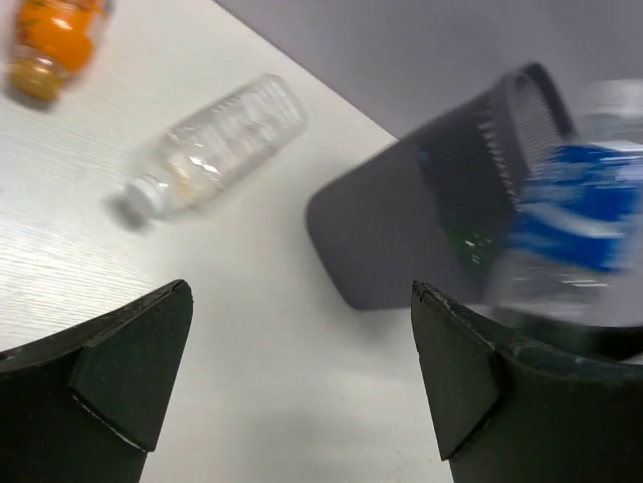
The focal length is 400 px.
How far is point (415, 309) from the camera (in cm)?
14.1
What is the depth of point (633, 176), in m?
0.22
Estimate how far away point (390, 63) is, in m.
0.61
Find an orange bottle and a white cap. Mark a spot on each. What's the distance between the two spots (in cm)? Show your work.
Orange bottle: at (58, 32), depth ≈ 33.2 cm
White cap: at (148, 198), depth ≈ 35.4 cm
Difference in the image plane ≈ 15.4 cm
Depth difference = 35.4 - 33.2 = 2.2 cm
Straight-line distance = sqrt(difference in the image plane^2 + depth difference^2) = sqrt(15.4^2 + 2.2^2) = 15.6 cm
